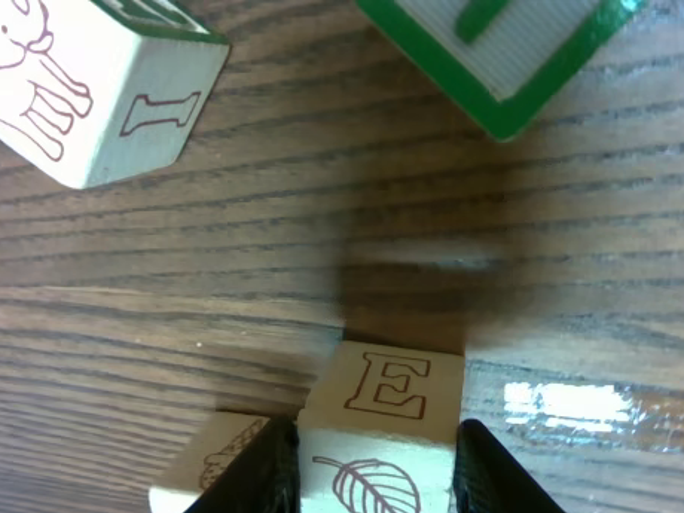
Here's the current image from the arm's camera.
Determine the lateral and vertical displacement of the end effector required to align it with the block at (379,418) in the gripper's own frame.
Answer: 0.2 cm left, 0.7 cm up
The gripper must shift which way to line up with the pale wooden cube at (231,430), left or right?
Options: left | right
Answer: left
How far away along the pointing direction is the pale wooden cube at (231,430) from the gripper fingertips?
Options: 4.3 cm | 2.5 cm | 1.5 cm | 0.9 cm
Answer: 2.5 cm
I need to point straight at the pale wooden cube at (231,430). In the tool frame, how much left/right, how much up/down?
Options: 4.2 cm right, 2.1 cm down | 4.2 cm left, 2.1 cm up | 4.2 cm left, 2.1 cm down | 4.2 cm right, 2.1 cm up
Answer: 4.2 cm left, 2.1 cm down
